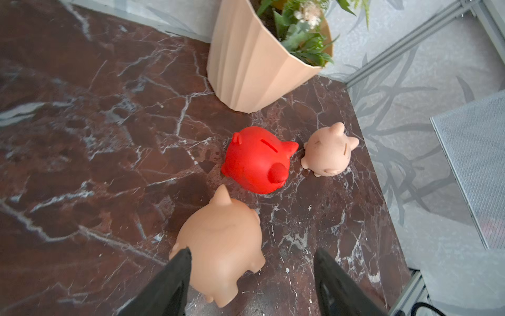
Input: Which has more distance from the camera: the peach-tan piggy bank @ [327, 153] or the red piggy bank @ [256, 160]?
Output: I think the peach-tan piggy bank.
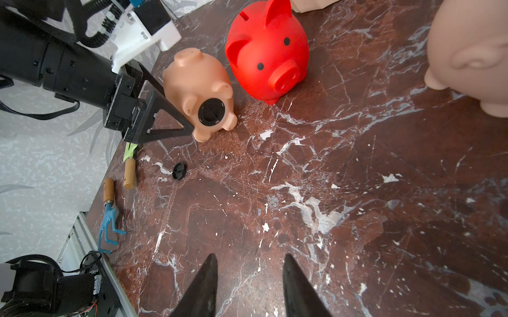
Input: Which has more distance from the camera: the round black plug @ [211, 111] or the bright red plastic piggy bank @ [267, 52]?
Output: I think the round black plug.
